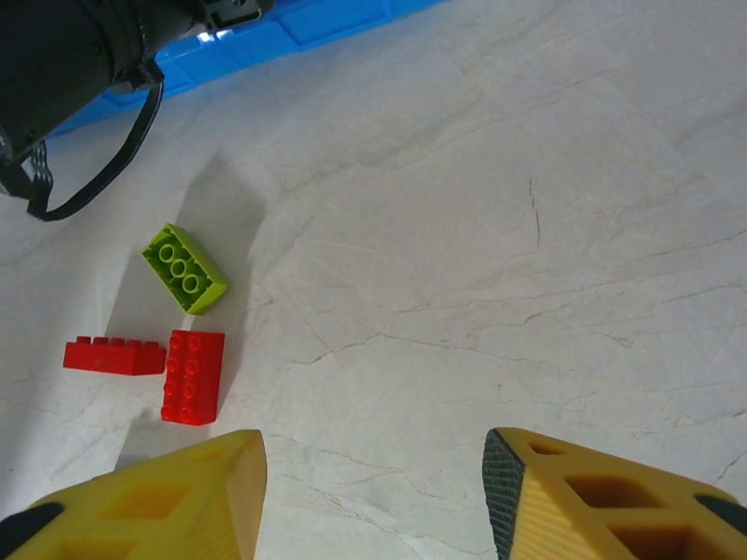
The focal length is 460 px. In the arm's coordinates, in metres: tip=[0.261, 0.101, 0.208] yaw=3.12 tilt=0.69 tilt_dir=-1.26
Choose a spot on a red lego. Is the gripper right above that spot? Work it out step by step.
Red lego: pixel (195, 352)
Going straight down, the gripper lands at: (460, 397)
Error right in the image ~ -0.176 m
Error up in the image ~ 0.030 m
Image right, in the arm's axes = (cos(yaw), sin(yaw)) = (cos(3.12), sin(3.12)) = (-1.000, 0.022)
Image up, in the arm's axes = (-sin(yaw), cos(yaw)) = (-0.022, -1.000)
Move = error right * image right + error up * image up = -0.176 * (-1.000, 0.022) + 0.030 * (-0.022, -1.000) = (0.175, -0.034) m
New position = tip + move = (0.261, 0.101) + (0.175, -0.034) = (0.436, 0.067) m
Length of the move = sqrt(0.175**2 + (-0.034)**2) = 0.178 m
Lined up (within 0.02 m)? 0.178 >= 0.02, so no
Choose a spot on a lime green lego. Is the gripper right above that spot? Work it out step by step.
Lime green lego: pixel (188, 273)
Going straight down, the gripper lands at: (460, 397)
Error right in the image ~ -0.185 m
Error up in the image ~ 0.086 m
Image right, in the arm's axes = (cos(yaw), sin(yaw)) = (cos(3.12), sin(3.12)) = (-1.000, 0.022)
Image up, in the arm's axes = (-sin(yaw), cos(yaw)) = (-0.022, -1.000)
Move = error right * image right + error up * image up = -0.185 * (-1.000, 0.022) + 0.086 * (-0.022, -1.000) = (0.183, -0.090) m
New position = tip + move = (0.261, 0.101) + (0.183, -0.090) = (0.444, 0.011) m
Length of the move = sqrt(0.183**2 + (-0.090)**2) = 0.204 m
Lined up (within 0.02 m)? 0.204 >= 0.02, so no
